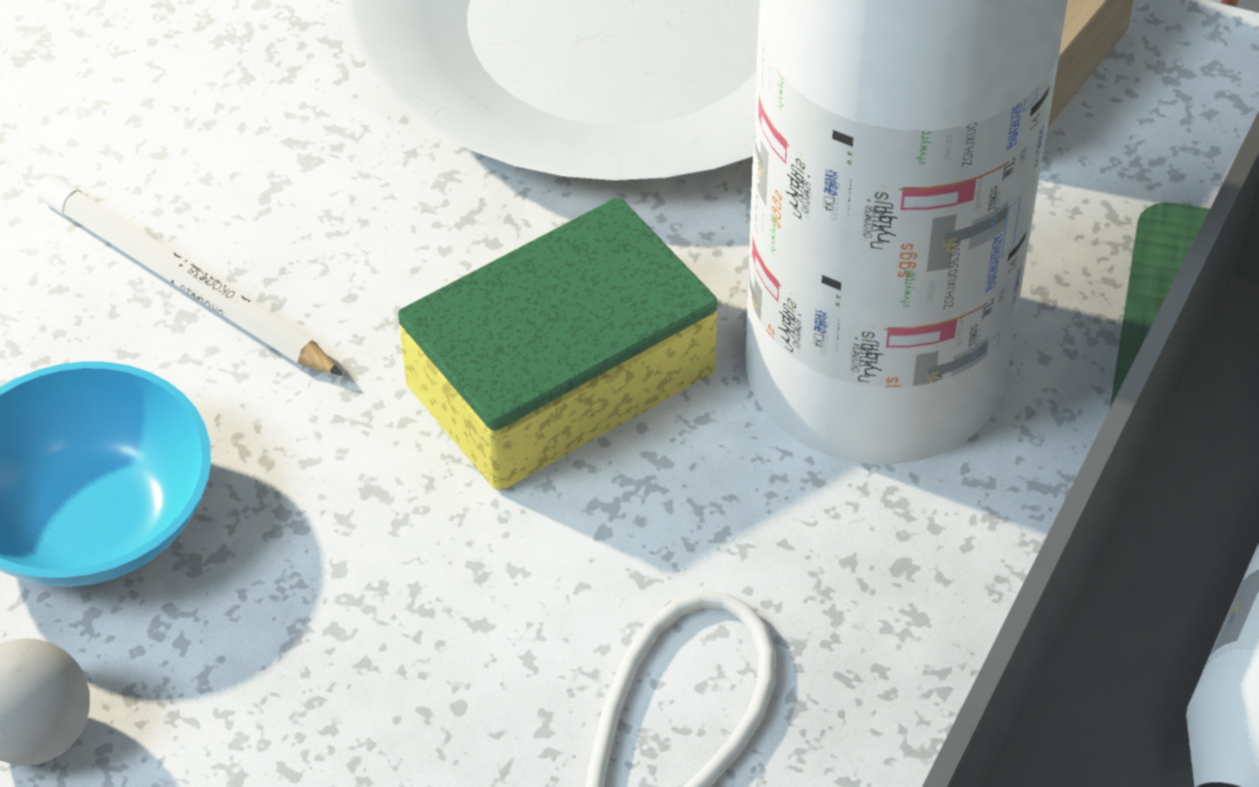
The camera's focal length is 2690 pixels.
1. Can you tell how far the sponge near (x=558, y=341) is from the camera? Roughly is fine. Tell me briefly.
I'd say 86 cm.
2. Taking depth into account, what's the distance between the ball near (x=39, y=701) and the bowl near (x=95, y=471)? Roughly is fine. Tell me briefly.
11 cm or so.
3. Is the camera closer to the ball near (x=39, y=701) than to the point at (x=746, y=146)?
Yes
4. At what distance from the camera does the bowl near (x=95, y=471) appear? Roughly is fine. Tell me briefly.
It's 87 cm away.
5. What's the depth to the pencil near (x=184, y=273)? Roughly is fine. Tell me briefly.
Its depth is about 92 cm.
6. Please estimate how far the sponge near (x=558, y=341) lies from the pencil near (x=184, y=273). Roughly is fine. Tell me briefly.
That's roughly 14 cm.
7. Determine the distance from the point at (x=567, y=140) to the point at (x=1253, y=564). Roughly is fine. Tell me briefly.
They're about 29 cm apart.
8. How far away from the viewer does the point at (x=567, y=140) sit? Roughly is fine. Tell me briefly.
It's 96 cm away.
